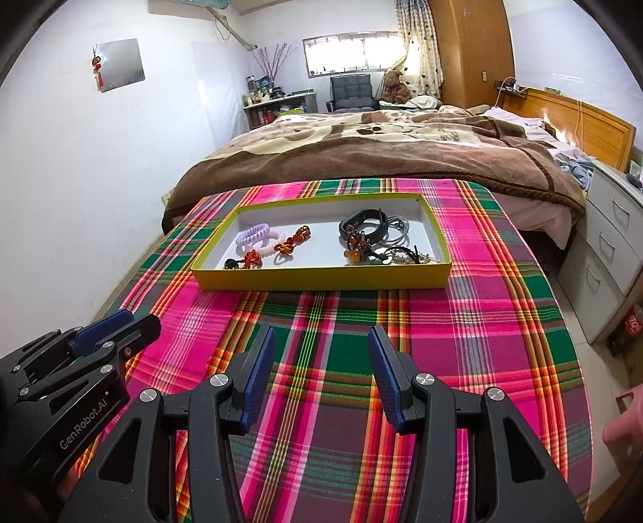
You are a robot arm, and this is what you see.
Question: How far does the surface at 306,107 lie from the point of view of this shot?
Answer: 88.9in, roughly.

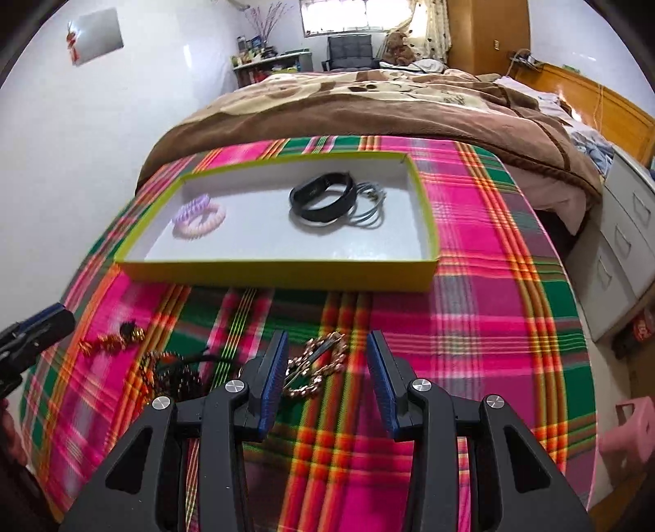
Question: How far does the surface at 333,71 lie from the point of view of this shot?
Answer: 68.8in, roughly.

